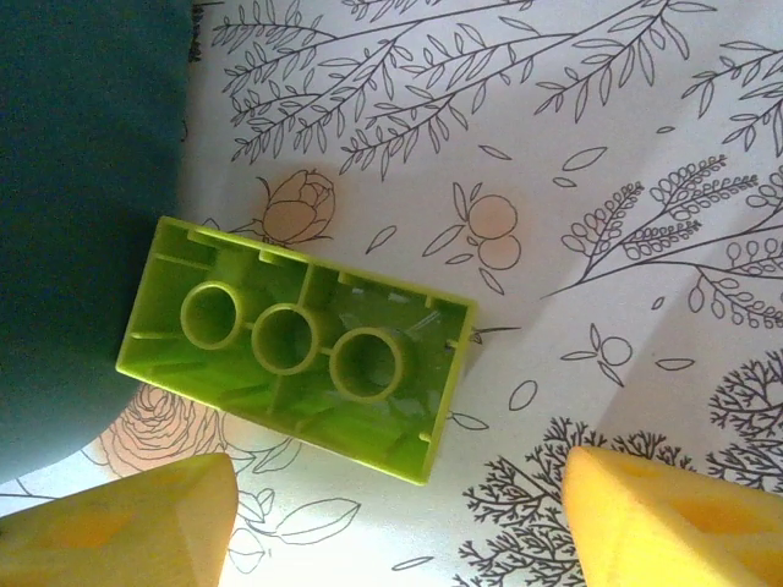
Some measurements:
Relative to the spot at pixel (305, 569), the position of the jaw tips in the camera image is higher.
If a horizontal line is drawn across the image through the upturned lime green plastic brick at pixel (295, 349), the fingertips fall below it.
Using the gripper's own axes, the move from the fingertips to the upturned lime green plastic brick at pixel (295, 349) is 2.3 cm left, 1.5 cm up and 2.2 cm forward.
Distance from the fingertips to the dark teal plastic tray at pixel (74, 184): 8.1 cm.
